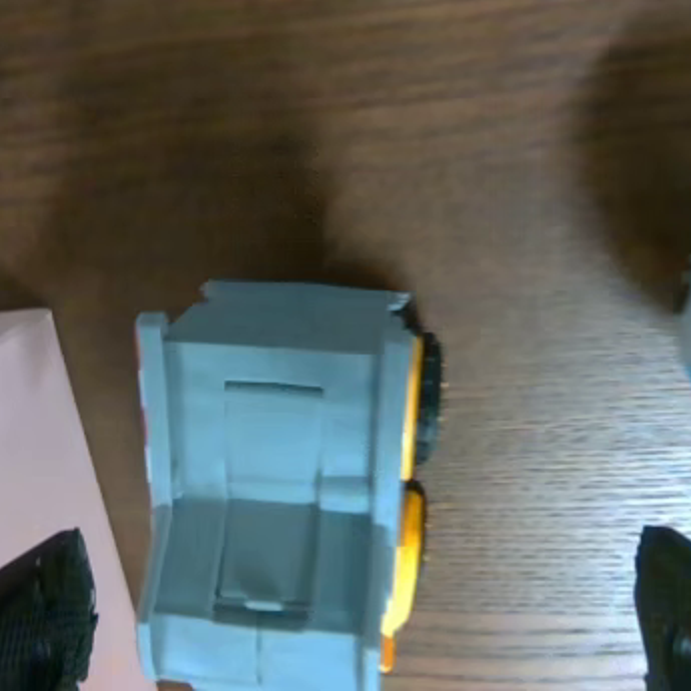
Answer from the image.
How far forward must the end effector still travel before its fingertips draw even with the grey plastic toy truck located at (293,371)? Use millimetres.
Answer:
About 27 mm
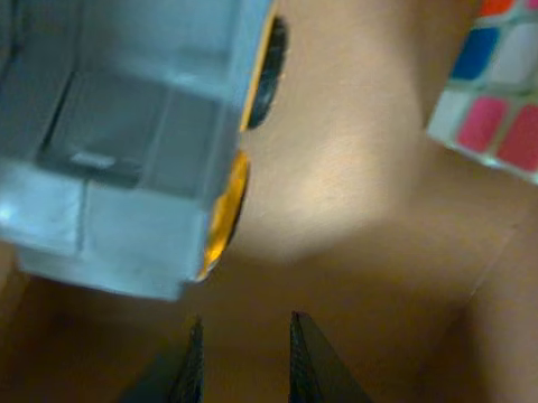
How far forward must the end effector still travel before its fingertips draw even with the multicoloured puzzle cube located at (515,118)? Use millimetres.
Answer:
About 22 mm
